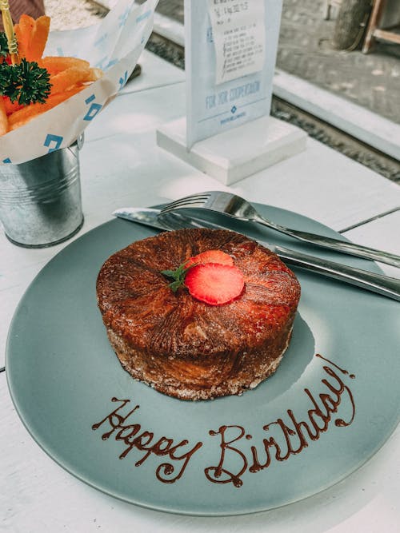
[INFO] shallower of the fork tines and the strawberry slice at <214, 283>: The strawberry slice
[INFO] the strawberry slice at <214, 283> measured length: 0.038 meters
